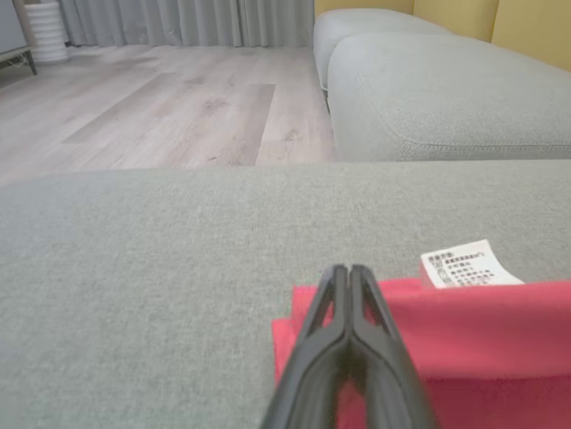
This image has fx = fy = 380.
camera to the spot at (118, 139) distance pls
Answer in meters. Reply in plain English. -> The z-distance from the camera to the spot at (118, 139) is 1.540 m.
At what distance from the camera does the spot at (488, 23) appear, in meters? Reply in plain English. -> In camera coordinates, the spot at (488, 23) has a depth of 1.455 m.
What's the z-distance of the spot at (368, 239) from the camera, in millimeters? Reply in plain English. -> The spot at (368, 239) is at a depth of 240 mm.
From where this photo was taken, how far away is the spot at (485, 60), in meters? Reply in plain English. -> The z-distance from the camera to the spot at (485, 60) is 0.838 m.
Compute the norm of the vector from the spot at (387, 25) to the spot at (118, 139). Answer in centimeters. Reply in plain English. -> Straight-line distance, the spot at (387, 25) to the spot at (118, 139): 110.8 cm.
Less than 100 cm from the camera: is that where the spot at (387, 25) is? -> No
